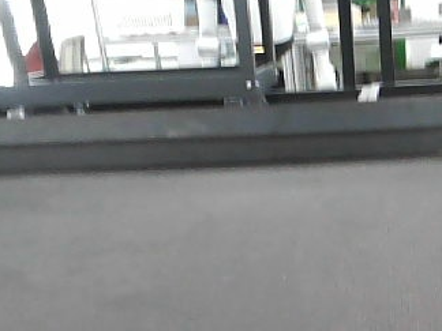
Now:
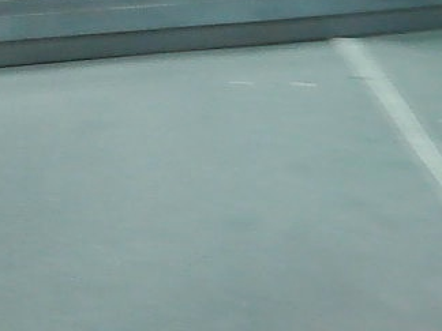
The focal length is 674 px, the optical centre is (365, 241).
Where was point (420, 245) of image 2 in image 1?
[375, 292]
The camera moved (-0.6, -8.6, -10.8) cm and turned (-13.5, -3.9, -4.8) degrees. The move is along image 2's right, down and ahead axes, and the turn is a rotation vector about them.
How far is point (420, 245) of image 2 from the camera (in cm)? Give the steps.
Match in image 1: (375, 292)
Lens distortion: small
With the camera's turn undone = (375, 292) rotated by (13.5, 3.9, 4.8) degrees = (424, 135)
Parallax in y = 135 − 245 = -110 px
Pixels from centre = 135 − 241 = -106 px
Depth = (focal length × move down − pixels from centre × move ahead) / parallax = (674 × (-8.6) − (-106) × (-10.8)) / (-110) = (-5796.4 − 1144.8) / (-110) = -6941.2 / (-110) = 63.1 cm
